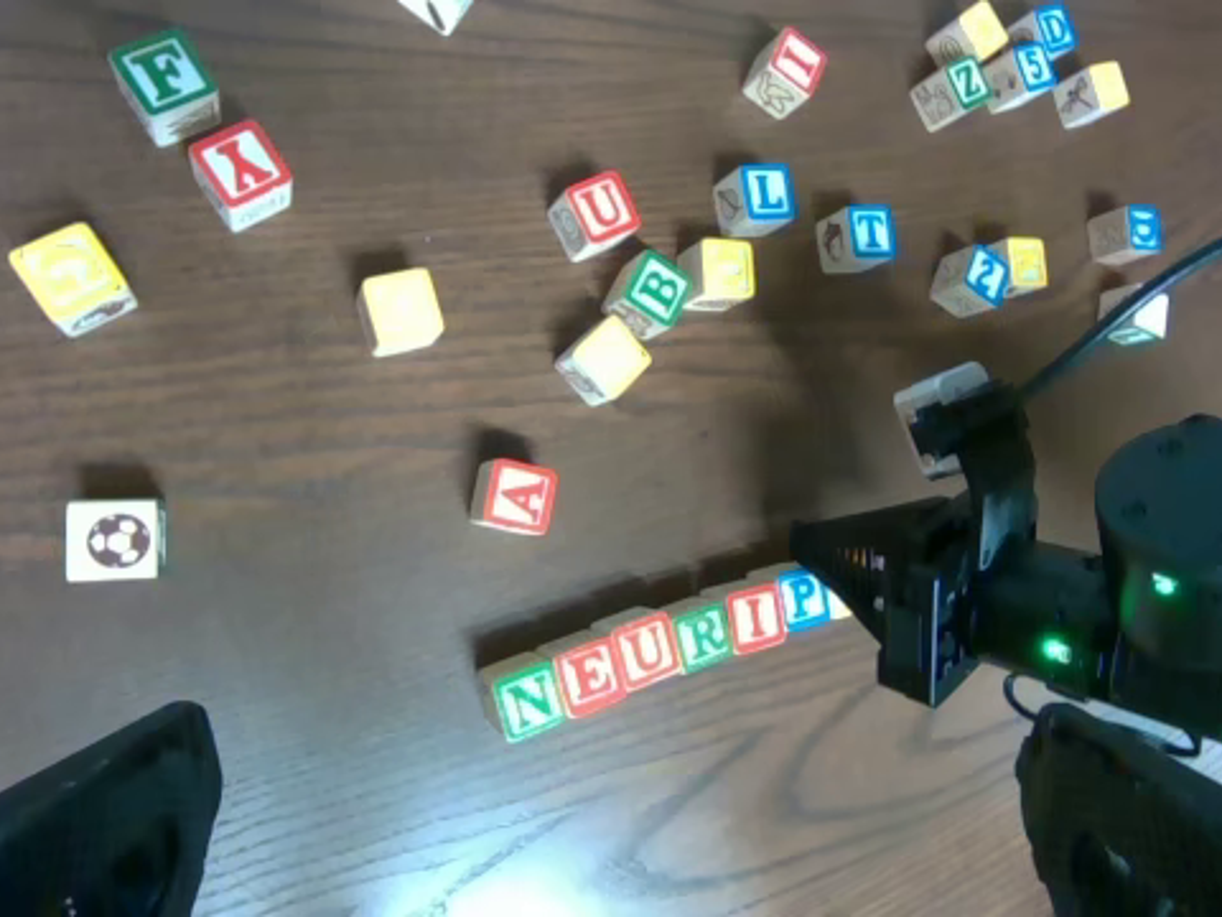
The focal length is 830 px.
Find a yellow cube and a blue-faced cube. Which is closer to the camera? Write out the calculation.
Yellow cube: at (398, 309), depth ≈ 36.2 cm
Blue-faced cube: at (754, 205), depth ≈ 43.6 cm
Compare the depths: 36.2 < 43.6
Closer to the camera: yellow cube
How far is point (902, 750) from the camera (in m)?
0.484
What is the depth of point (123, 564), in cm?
31.5
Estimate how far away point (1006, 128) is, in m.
0.554
